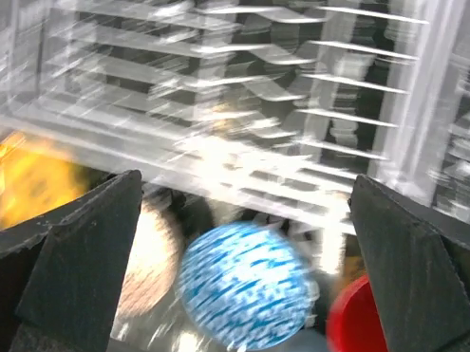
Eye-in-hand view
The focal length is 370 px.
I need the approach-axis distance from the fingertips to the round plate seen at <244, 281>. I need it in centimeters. 2.5 centimetres
